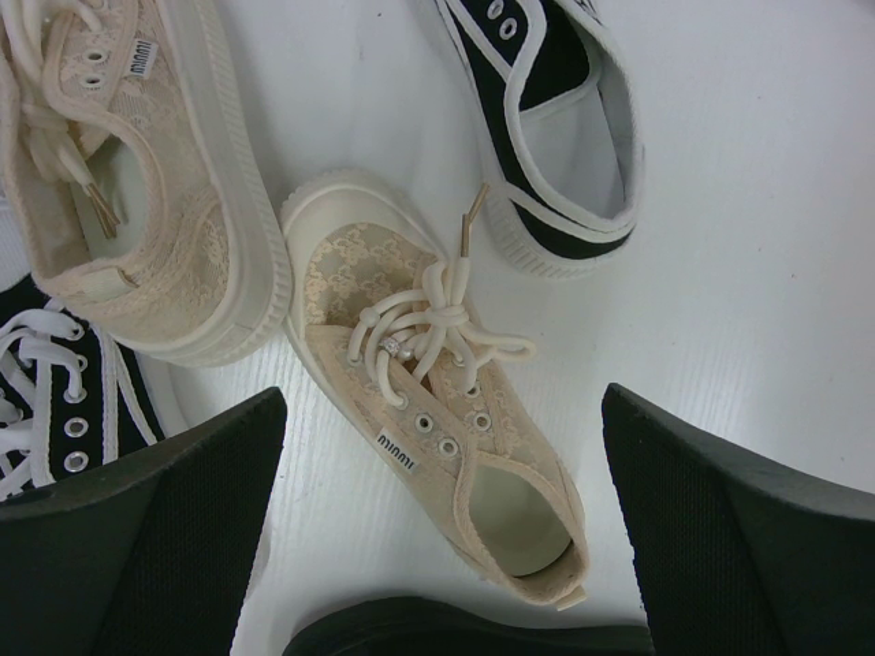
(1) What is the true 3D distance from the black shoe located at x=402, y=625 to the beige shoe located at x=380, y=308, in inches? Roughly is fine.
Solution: 7 in.
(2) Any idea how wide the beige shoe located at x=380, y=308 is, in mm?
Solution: 87 mm.
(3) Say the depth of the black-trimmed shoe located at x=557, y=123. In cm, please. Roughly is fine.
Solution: 29 cm.
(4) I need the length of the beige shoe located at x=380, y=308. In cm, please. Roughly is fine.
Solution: 23 cm.
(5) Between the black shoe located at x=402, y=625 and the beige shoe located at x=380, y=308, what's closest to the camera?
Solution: The beige shoe.
